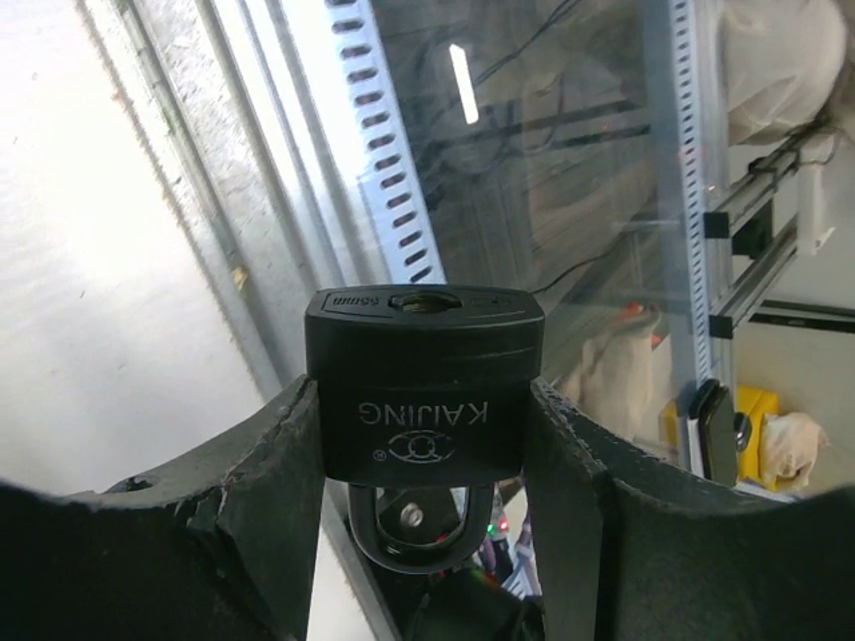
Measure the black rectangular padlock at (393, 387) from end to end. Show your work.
Actual size ≈ 5.1 cm
Edges: (318, 387), (528, 387)
Size in pixels = 528 - 318 = 210 px
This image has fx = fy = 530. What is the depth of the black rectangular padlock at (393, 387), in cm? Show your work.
Depth = focal length × actual size / size in pixels = 530 × 5.1 / 210 = 12.9 cm
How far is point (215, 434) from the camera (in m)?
0.232
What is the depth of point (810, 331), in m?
2.136
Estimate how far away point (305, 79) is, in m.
0.240
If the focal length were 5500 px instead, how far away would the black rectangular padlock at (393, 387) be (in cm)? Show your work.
Depth = focal length × actual size / size in pixels = 5500 × 5.1 / 210 = 133.6 cm
